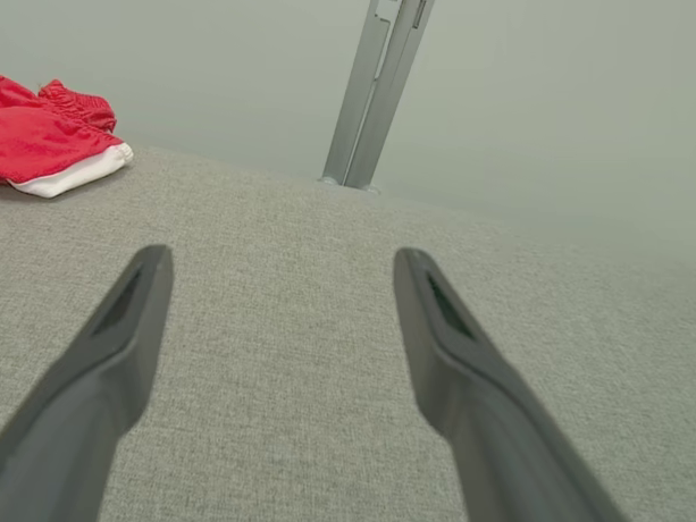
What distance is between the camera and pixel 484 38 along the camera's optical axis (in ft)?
2.38

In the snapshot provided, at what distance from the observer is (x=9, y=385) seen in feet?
0.72

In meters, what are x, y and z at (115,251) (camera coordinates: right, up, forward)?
(-0.134, 0.005, 0.307)

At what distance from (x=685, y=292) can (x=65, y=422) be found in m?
0.52

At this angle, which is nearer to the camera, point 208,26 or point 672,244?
point 208,26

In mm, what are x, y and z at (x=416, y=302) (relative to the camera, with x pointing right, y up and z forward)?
(11, -7, 95)

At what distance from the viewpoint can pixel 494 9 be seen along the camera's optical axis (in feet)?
2.32

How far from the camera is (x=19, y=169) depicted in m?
0.32

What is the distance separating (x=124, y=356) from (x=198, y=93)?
0.71 metres

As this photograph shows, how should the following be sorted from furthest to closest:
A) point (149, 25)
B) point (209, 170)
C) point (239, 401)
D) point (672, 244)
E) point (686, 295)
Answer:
point (672, 244) → point (149, 25) → point (686, 295) → point (209, 170) → point (239, 401)

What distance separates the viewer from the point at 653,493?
0.28 meters

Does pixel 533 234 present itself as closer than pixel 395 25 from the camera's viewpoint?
Yes

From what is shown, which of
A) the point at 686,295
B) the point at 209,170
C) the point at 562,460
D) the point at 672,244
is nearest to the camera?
the point at 562,460

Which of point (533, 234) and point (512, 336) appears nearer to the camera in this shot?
point (512, 336)

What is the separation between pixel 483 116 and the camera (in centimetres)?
78.2

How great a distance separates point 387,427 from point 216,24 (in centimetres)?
59.5

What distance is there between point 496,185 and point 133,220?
61.6 cm

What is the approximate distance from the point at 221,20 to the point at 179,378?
22.41 inches

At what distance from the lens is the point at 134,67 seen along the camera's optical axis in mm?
698

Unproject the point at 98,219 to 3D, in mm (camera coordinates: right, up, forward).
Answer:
(-155, 26, 329)

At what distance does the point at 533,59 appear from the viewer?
74.5 cm

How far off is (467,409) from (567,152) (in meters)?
0.81

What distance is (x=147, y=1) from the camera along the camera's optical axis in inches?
25.90
